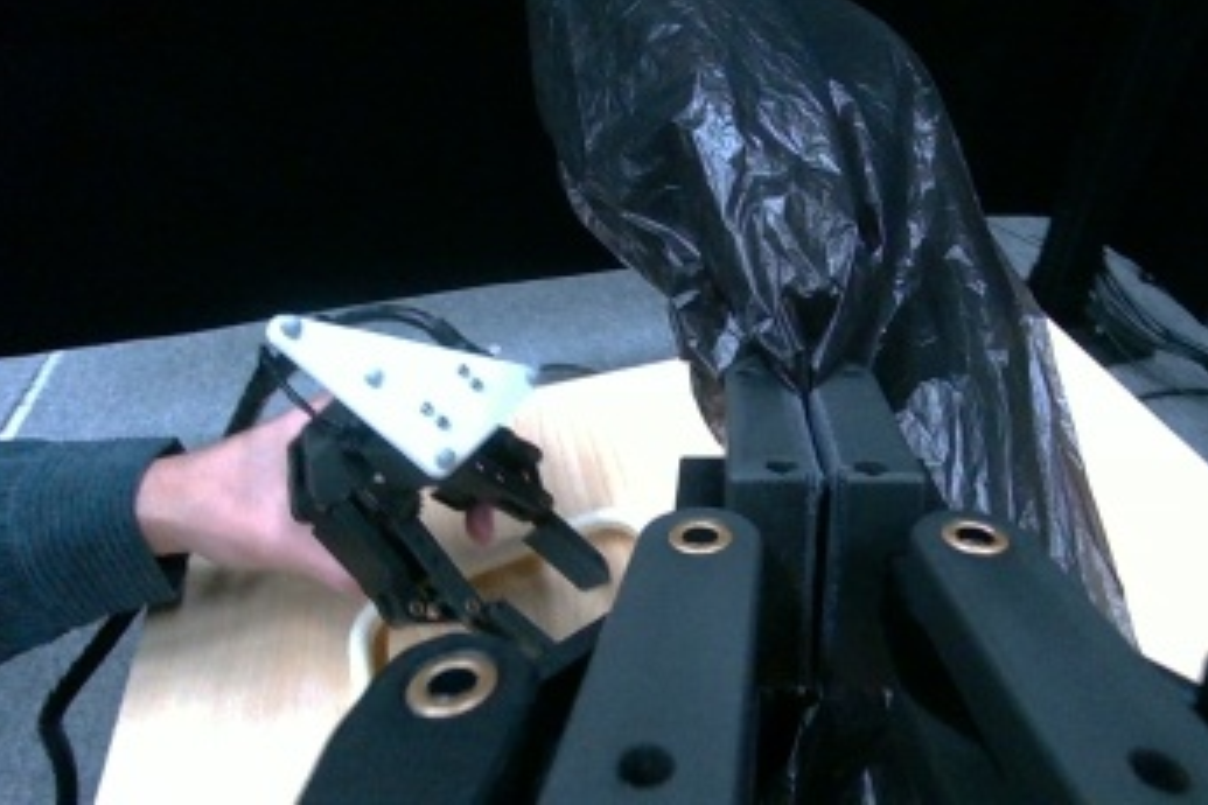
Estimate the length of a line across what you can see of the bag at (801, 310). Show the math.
Actual size: about 5.6 cm
Opposite edges: (691, 362), (986, 224)
Apparent size = sqrt((986 - 691)^2 + (362 - 224)^2) = 326 px
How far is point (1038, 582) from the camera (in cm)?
6.6
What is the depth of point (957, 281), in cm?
12.3
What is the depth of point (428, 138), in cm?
107.5
